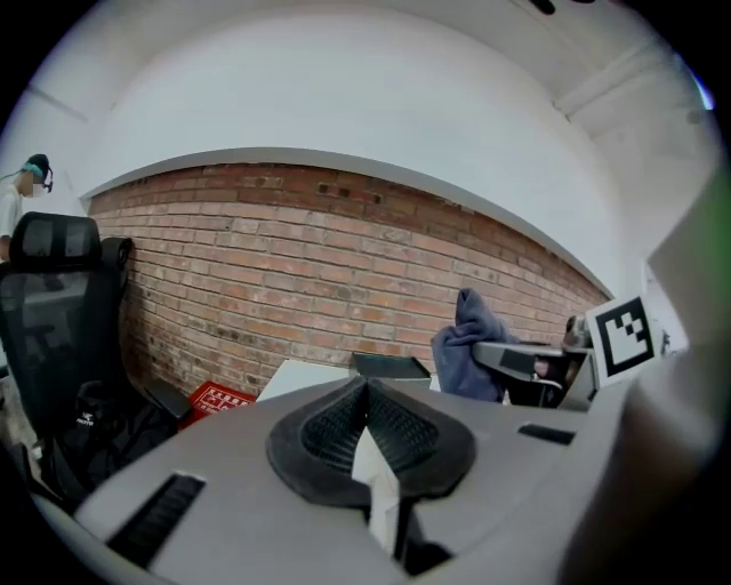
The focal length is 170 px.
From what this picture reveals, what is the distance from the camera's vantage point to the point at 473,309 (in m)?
0.180

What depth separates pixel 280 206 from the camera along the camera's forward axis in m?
0.543

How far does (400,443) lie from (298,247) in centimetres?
59.7

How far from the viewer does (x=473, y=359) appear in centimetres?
17.0

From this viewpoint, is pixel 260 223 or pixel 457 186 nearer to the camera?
pixel 457 186

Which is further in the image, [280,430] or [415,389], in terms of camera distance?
[415,389]

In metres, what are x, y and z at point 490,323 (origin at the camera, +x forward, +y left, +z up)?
(0.170, -0.143, -0.037)

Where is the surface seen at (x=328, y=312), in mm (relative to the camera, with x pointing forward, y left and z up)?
(590, 127, -72)

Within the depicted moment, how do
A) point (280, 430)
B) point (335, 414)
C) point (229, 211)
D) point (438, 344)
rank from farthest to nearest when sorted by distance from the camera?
point (229, 211), point (438, 344), point (335, 414), point (280, 430)

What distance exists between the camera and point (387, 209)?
57.7 cm

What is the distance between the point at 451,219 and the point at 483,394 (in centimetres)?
63.4

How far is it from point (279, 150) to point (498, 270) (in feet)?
3.085

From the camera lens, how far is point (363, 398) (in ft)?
0.324

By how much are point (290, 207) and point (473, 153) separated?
0.677 m

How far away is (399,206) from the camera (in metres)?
0.579

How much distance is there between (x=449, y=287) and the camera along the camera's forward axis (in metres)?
0.623

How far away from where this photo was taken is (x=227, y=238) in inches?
21.00
